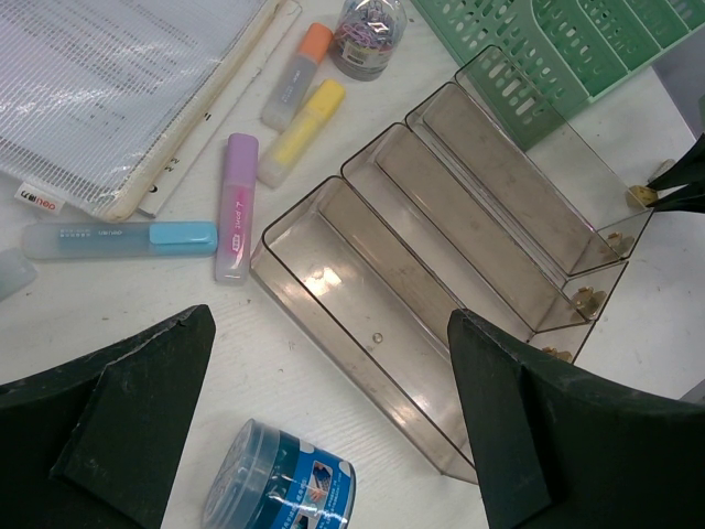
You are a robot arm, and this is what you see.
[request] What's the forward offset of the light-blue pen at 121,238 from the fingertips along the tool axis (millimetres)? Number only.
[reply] 116
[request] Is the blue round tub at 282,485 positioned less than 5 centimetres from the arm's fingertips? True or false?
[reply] false
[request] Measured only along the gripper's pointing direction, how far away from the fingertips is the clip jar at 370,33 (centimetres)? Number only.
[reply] 32.2
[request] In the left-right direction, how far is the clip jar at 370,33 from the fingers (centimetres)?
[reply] right by 2.6
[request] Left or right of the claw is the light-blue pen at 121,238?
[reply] left
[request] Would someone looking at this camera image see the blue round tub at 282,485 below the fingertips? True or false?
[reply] true
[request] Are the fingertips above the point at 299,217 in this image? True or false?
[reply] false
